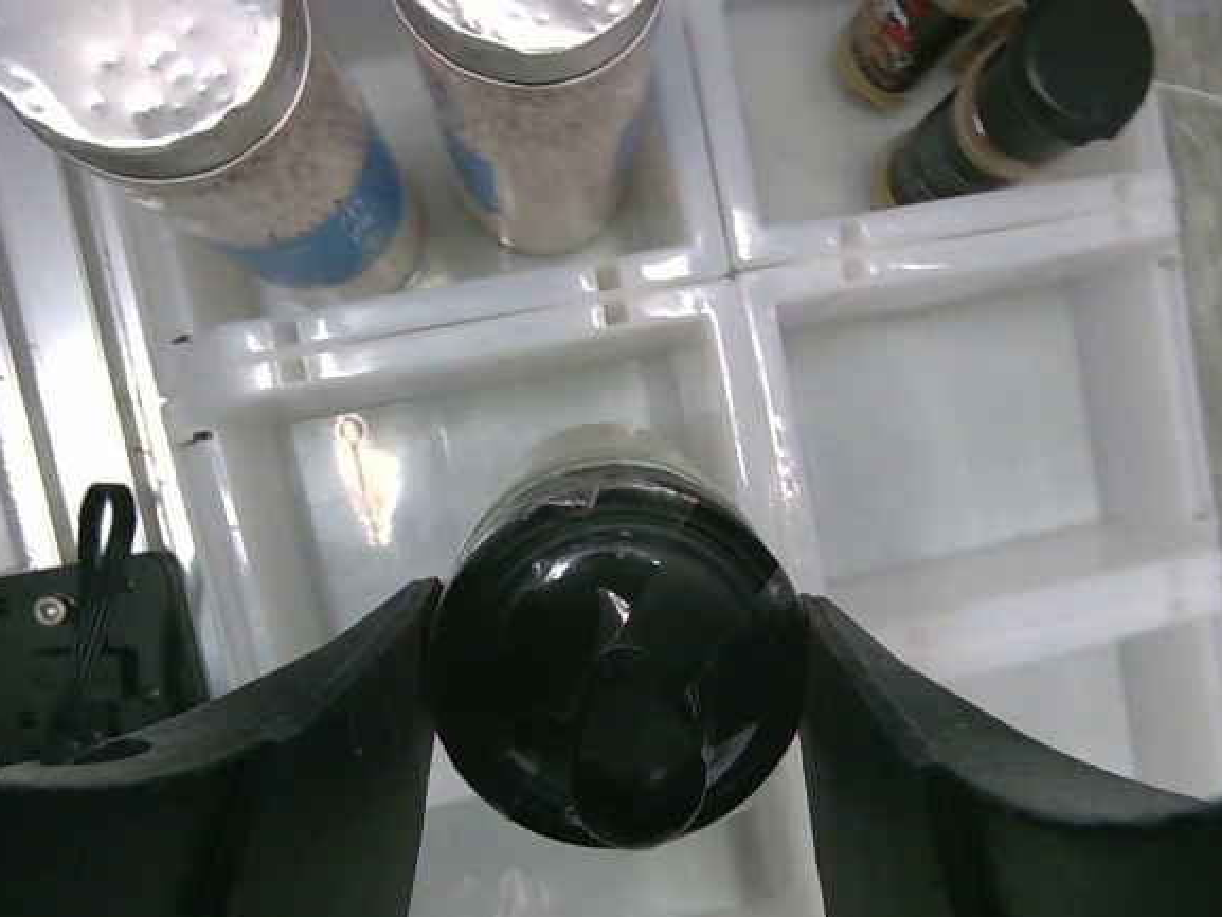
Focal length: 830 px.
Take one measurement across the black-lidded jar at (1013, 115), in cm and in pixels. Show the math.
Physical size ≈ 3.6 cm
Edge pixels: (969, 70), (1056, 159)
Size in pixels = √((1056 − 969)² + (159 − 70)²) = 124 px
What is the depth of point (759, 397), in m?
0.240
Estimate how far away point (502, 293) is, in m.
0.227
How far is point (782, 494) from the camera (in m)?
0.242
